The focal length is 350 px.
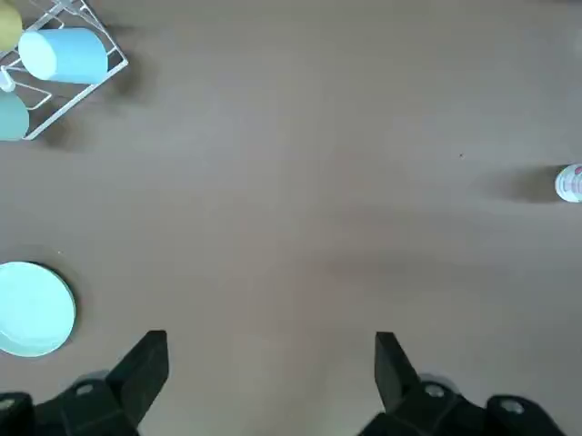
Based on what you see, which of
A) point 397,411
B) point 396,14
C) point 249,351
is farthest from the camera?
point 249,351

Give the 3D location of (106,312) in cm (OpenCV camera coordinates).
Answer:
(-35.4, 17.2, 66.9)

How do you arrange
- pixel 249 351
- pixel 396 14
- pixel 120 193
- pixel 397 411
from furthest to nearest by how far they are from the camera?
pixel 249 351
pixel 120 193
pixel 396 14
pixel 397 411

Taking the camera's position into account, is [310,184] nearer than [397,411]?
No

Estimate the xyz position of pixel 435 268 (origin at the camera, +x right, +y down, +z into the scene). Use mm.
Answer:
(265, 84, 654)

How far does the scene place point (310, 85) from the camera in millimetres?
608

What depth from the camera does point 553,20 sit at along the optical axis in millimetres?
590

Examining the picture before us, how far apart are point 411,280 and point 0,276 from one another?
2.509 ft

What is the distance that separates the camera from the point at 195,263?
654 mm

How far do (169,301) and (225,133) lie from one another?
1.077 feet

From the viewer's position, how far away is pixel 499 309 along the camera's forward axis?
66.4 cm

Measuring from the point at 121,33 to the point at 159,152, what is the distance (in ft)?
0.683

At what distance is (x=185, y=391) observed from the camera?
692 mm

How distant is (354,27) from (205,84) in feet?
0.892

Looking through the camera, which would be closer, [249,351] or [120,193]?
[120,193]

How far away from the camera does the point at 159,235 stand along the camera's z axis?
2.123 ft

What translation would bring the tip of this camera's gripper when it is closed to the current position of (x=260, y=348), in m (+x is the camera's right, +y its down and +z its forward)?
(-0.053, 0.191, 0.522)

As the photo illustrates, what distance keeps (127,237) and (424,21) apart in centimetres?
64.4

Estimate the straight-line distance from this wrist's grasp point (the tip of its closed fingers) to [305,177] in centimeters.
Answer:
49.3

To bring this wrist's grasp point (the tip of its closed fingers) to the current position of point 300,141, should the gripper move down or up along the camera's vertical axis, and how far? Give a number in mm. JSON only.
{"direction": "up", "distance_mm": 195}

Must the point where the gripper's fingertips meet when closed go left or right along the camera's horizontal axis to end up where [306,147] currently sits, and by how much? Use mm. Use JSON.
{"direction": "right", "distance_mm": 32}

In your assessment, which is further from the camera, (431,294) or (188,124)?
(431,294)

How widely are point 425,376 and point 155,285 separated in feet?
1.795

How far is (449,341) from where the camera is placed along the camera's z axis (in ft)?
2.210

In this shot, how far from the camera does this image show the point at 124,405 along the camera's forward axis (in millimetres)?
105

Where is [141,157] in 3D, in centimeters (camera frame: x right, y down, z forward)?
(-26.9, -11.7, 62.7)

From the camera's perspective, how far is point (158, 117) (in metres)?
0.617
